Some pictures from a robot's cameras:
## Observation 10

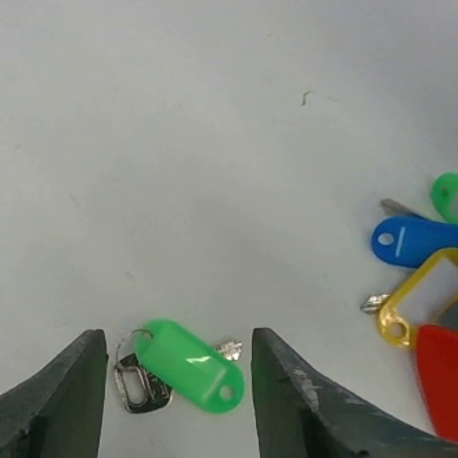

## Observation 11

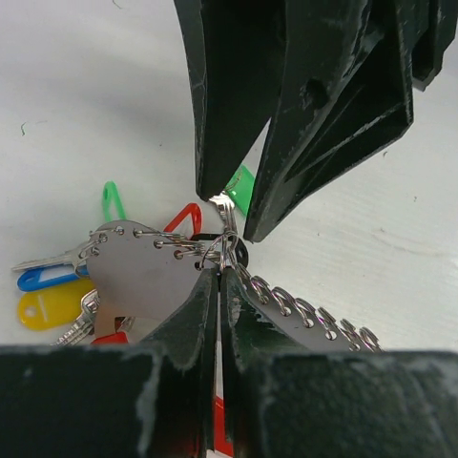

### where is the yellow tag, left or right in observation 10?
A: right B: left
A

